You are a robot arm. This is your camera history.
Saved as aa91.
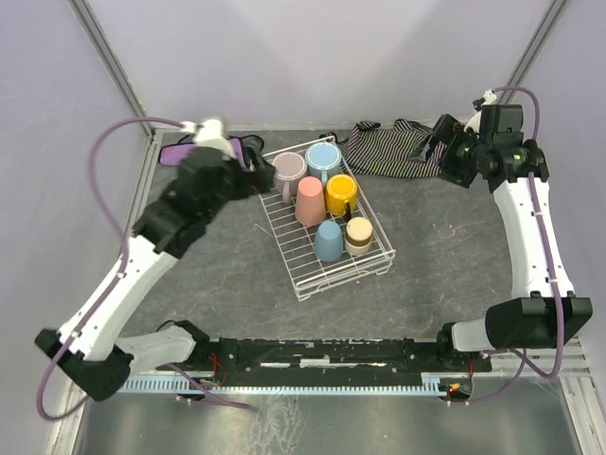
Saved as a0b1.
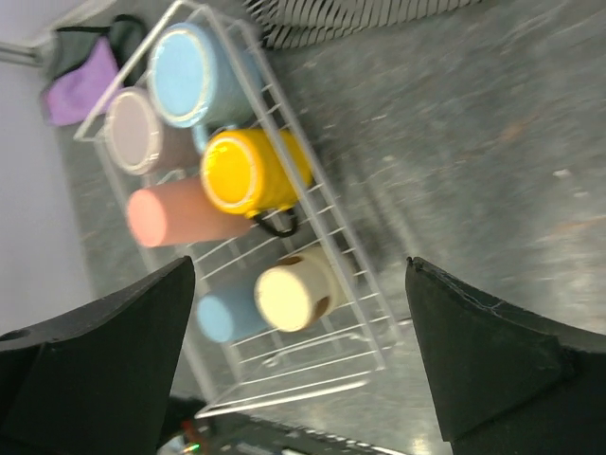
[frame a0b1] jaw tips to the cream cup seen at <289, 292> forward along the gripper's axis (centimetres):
9.1
